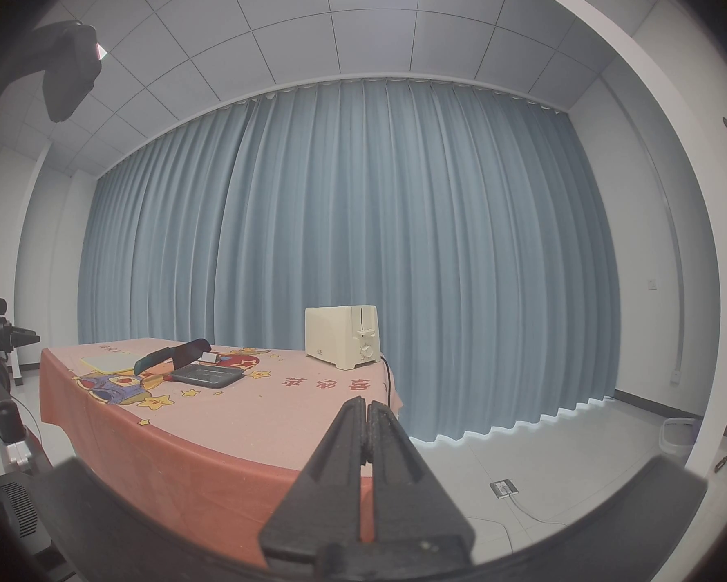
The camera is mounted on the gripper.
(1) Say whether the point at x=526, y=334 is located less than 3000 millimeters from the camera that shot this. (yes/no)
Solution: Yes
(2) From the viewpoint of this shot, is the point at x=451, y=359 under 2000 millimeters away? (yes/no)
Solution: Yes
(3) In the actual world, the point at x=455, y=239 is how far from the point at x=451, y=359?
Solution: 719 millimeters
(4) How far is the point at x=455, y=239 from where the picture was taken?
Solution: 1182 millimeters
(5) How far is the point at x=488, y=245 from where the picture was taken?
Solution: 1156 millimeters
(6) How much is the distance from the point at x=488, y=245 to the point at x=534, y=277?
Solution: 394 millimeters
